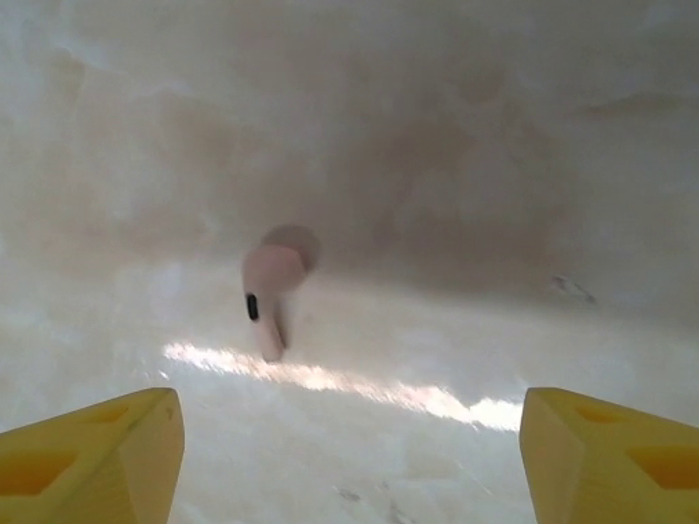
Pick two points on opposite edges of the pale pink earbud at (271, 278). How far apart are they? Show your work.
True size ≈ 2.6 cm
Edge pixels: (255, 334), (281, 246)
Apparent size = √((281 - 255)² + (334 - 246)²) = 92 px
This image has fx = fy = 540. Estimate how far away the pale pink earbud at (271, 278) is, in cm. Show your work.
Depth = focal length · true size / apparent size = 540 · 2.6 / 92 = 15.3 cm
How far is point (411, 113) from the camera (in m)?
0.138
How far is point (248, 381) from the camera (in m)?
0.155
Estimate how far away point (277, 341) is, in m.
0.151
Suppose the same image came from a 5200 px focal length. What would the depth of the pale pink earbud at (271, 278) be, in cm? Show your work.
Depth = focal length · true size / apparent size = 5200 · 2.6 / 92 = 147.0 cm
